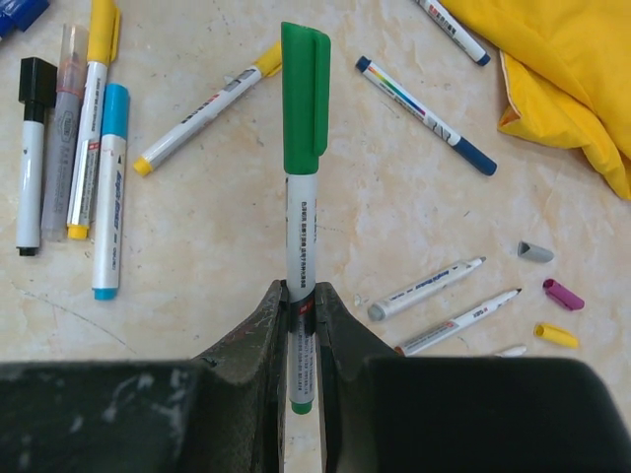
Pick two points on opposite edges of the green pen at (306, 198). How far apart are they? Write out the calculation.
Actual size ~ 12.9 cm
Edge pixels: (306, 28), (306, 413)
Size in the image = 413 - 28 = 385 px
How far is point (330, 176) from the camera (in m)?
0.27
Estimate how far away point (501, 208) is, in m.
0.33
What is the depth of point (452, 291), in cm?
30.4
